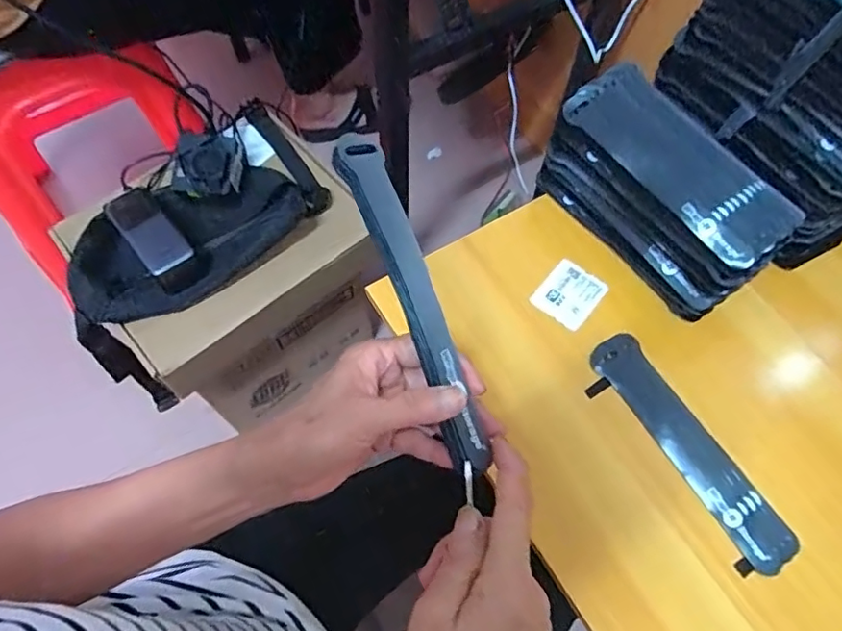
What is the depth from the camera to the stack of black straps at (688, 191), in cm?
49.1
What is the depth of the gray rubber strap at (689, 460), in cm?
43.8
